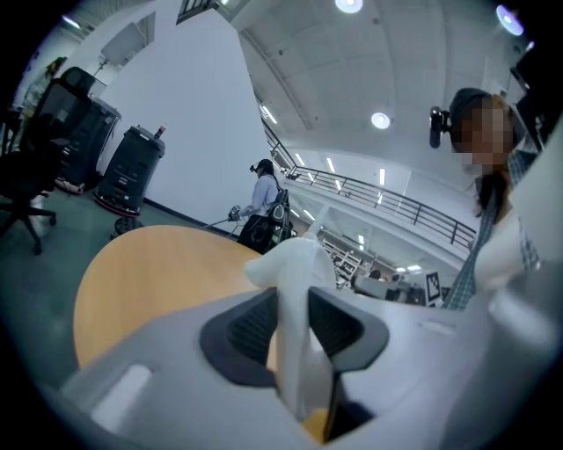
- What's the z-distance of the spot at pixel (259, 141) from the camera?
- Around 8.0 ft.
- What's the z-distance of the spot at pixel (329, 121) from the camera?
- Around 13.7 ft.
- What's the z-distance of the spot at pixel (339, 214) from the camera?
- Around 12.9 ft.
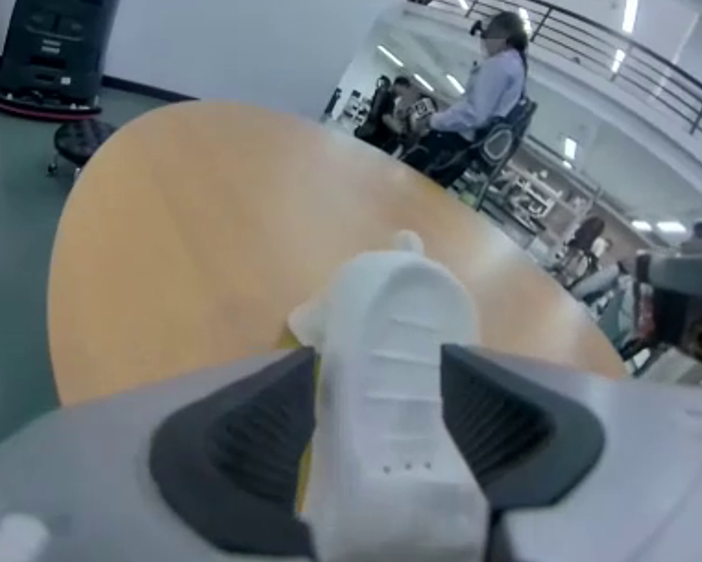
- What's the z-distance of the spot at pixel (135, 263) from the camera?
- Around 0.5 ft.
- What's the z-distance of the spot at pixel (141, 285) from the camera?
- Around 0.5 ft.
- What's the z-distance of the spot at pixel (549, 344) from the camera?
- Around 1.1 ft.
